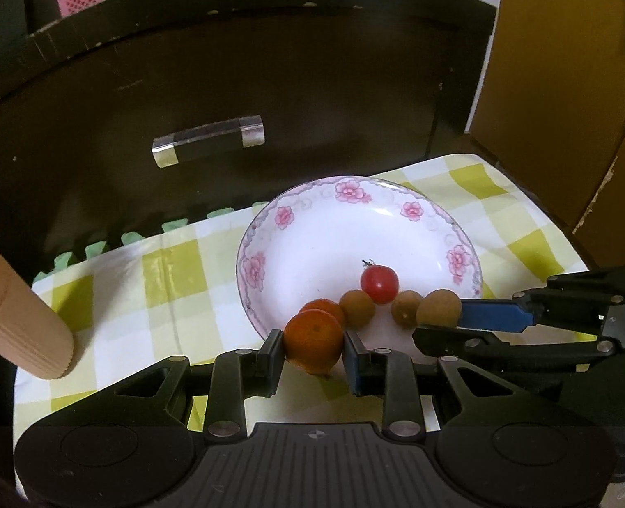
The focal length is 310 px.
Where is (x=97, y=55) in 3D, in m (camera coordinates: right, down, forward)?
(-0.153, -0.144, 0.142)

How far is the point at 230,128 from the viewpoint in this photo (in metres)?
0.22

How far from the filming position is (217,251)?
0.26 metres

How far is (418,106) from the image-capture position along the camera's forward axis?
26.8 cm

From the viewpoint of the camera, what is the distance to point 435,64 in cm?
23.2

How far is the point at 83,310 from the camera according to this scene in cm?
21.5

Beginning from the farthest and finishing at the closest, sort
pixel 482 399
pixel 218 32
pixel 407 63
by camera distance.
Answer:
pixel 407 63 → pixel 218 32 → pixel 482 399

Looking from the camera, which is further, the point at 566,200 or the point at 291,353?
the point at 566,200

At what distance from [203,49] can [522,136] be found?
0.79 metres

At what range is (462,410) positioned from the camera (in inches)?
2.40

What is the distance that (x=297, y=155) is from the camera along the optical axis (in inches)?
10.78

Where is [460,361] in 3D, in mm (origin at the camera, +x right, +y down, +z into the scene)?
(50, 36, 91)

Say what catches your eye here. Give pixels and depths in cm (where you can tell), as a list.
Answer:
- ribbed pink cylinder [25,313]
- clear handle [207,141]
- red cherry tomato [379,283]: 21.1 cm
- brown longan [438,309]: 16.4 cm
- orange [312,342]: 13.8 cm
- cloth [152,276]: 24.0 cm

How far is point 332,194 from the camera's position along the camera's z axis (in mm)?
270

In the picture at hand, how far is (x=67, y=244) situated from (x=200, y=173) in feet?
0.55

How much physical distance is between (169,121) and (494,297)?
309mm

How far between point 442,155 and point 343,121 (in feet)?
0.46

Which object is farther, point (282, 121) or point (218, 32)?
point (282, 121)
